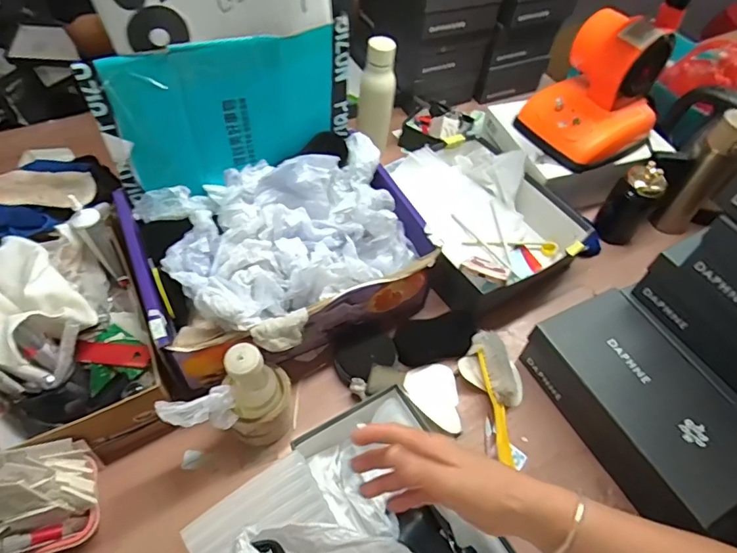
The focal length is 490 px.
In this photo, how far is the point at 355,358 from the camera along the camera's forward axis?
722mm

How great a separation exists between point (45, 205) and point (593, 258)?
90.7 cm

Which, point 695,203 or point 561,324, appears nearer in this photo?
point 561,324

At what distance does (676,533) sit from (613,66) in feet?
2.39

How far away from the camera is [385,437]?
0.42 meters

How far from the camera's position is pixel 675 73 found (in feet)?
3.29

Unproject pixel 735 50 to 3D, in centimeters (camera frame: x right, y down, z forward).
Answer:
(72.1, -44.5, 96.9)

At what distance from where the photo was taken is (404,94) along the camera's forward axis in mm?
1102

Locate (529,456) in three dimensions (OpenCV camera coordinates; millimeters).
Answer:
(230, 257, 704)

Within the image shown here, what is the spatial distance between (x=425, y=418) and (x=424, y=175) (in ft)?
1.44

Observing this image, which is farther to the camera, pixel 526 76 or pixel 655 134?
pixel 526 76

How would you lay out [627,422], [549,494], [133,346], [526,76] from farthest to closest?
[526,76] → [133,346] → [627,422] → [549,494]

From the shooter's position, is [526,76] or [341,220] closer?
[341,220]

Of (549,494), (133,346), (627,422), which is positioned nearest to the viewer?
(549,494)

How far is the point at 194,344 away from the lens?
596 millimetres

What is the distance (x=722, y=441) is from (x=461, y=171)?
577 millimetres

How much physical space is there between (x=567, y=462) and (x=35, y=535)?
65.8 centimetres

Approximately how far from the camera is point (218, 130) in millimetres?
725

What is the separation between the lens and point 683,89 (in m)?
0.97

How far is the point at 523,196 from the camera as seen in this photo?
0.91 metres

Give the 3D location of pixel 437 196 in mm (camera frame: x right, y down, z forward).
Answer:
(125, -145, 899)

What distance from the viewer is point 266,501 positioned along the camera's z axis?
0.54m

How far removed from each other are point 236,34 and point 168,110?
5.54 inches
